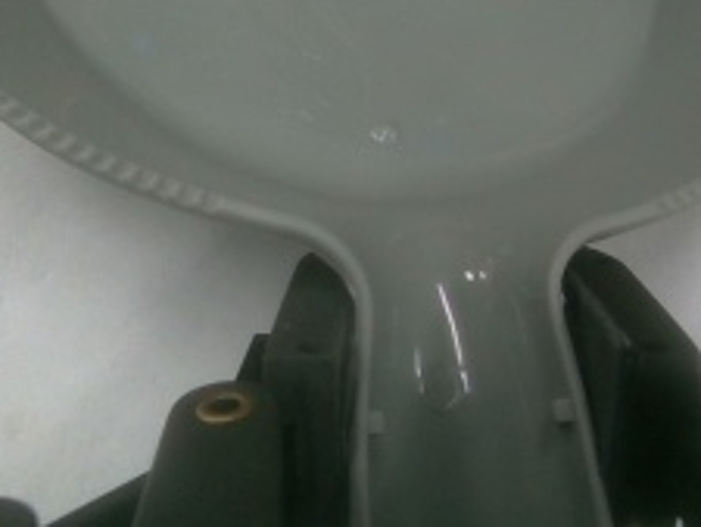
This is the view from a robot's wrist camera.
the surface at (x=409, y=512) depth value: 8 cm
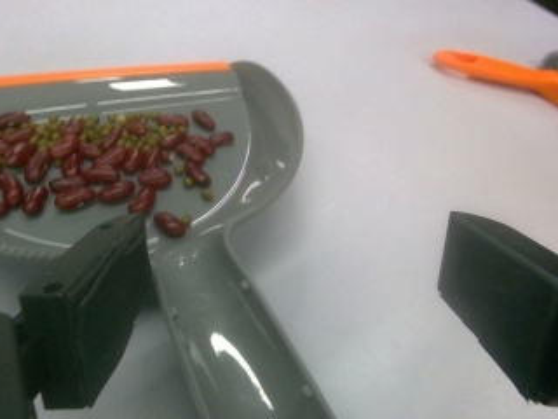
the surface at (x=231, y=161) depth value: 20 cm
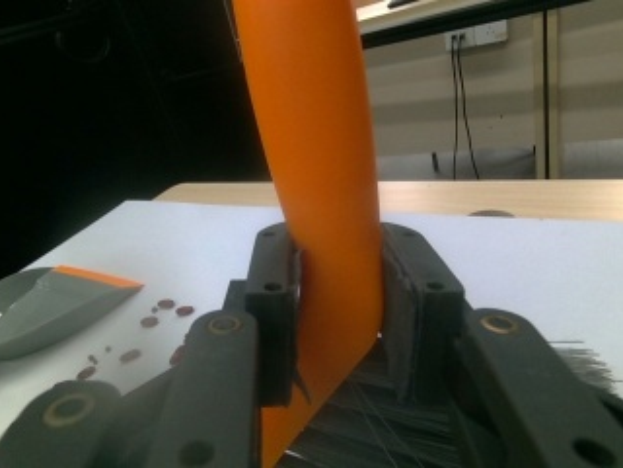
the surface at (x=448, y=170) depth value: 182 cm
